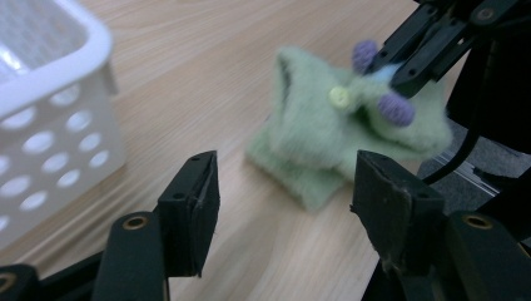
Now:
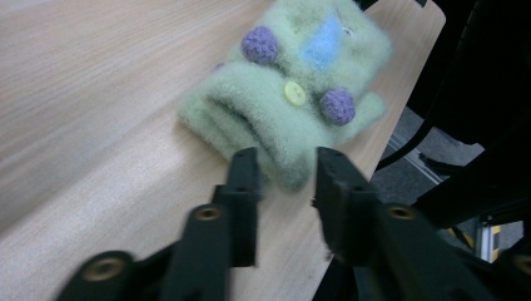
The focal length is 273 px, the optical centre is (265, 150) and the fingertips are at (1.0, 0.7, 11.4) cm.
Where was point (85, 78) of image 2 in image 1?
[178, 133]
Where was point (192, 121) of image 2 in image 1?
[257, 158]
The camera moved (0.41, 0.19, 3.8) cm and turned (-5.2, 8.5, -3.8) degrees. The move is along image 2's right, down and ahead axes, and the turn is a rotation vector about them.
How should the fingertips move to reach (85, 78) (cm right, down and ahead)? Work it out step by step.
Match in image 1: (178, 133)
Lens distortion: small
Without the rotation = (178, 133) rotated by (5.2, -8.5, 3.8) degrees = (132, 98)
Parallax in x = 132 − 85 = 47 px
Pixels from centre = 132 − 265 = -133 px
Depth = (focal length × move right − pixels from centre × move ahead) ÷ parallax = (273 × 0.41 − (-133) × 3.8) ÷ 47 = (111.93 − (-505.4)) ÷ 47 = 617.33 ÷ 47 = 13.1 cm
Right of the camera = (x − centre x) × depth ÷ focal length = (85 − 265) × 13.1 ÷ 273 = -8.6 cm
Down from the camera = (y − centre y) × depth ÷ focal length = (78 − 150) × 13.1 ÷ 273 = -3.5 cm
From the fingertips = (right, down, depth) − fingertips = (-8.6, -3.5, 13.1) − (1.0, 0.7, 11.4) = (-9.6, -4.2, 1.7) cm
Between the fingers? no
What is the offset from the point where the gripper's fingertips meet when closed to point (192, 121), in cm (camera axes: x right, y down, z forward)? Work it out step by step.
Match in image 1: (257, 158)
Lens distortion: small
Without the rotation = (257, 158) rotated by (5.2, -8.5, 3.8) degrees = (216, 131)
Parallax in x = 216 − 192 = 24 px
Pixels from centre = 216 − 265 = -49 px
Depth = (focal length × move right − pixels from centre × move ahead) ÷ parallax = (273 × 0.41 − (-49) × 3.8) ÷ 24 = (111.93 − (-186.2)) ÷ 24 = 298.13 ÷ 24 = 12.4 cm
Right of the camera = (x − centre x) × depth ÷ focal length = (192 − 265) × 12.4 ÷ 273 = -3.3 cm
Down from the camera = (y − centre y) × depth ÷ focal length = (121 − 150) × 12.4 ÷ 273 = -1.3 cm
From the fingertips = (right, down, depth) − fingertips = (-3.3, -1.3, 12.4) − (1.0, 0.7, 11.4) = (-4.3, -2.0, 1.0) cm
Between the fingers? no
